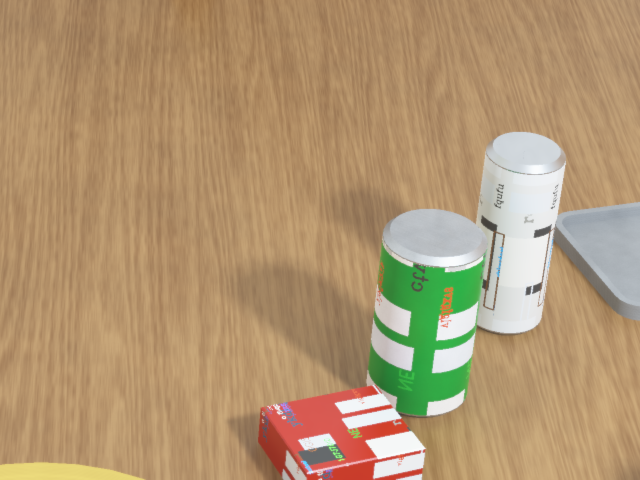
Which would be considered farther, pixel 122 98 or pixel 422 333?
pixel 122 98

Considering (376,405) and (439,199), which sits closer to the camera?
(376,405)

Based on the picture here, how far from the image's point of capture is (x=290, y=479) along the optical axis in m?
1.370

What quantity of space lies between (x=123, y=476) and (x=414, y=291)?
215mm

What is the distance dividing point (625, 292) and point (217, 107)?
0.381 metres

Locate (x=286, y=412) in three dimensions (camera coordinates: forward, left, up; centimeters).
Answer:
(139.4, 2.1, -10.7)

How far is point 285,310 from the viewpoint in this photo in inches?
60.73

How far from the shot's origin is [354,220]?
5.419 feet

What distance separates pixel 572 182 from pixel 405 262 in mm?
369

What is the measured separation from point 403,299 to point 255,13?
58.9 centimetres

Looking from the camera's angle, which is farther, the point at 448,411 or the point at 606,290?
the point at 606,290

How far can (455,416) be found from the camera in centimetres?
145.3

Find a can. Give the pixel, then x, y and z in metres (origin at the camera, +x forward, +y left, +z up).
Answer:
(426, 311), at (1.401, -0.066, -0.044)

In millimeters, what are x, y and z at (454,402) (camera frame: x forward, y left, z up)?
(1448, -86, -104)

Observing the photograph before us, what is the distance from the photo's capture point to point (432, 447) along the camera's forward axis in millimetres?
1422

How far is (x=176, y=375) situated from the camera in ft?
4.812

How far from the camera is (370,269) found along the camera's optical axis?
159.6cm

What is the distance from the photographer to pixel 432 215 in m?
1.427
